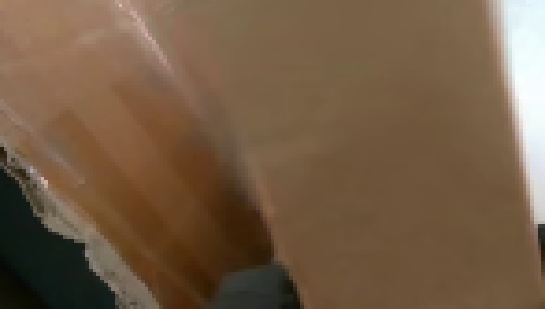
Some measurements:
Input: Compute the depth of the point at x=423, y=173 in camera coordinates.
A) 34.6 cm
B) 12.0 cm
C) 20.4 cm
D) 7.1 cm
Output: B) 12.0 cm
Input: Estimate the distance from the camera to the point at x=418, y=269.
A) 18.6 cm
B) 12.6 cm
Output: B) 12.6 cm
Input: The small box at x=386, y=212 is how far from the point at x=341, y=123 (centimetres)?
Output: 2.0 cm
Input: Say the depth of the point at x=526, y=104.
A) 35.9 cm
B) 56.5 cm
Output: A) 35.9 cm
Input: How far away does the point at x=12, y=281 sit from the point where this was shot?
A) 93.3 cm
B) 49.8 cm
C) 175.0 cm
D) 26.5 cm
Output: B) 49.8 cm
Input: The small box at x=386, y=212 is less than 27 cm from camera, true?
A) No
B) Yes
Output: B) Yes
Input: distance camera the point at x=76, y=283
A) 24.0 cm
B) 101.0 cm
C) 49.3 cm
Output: C) 49.3 cm
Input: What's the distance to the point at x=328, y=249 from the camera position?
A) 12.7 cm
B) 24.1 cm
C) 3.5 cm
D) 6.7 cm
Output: A) 12.7 cm
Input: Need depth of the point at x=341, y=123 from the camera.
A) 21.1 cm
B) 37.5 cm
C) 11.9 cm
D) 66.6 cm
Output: C) 11.9 cm
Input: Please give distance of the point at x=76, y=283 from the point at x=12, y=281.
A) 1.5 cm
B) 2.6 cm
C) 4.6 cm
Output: C) 4.6 cm
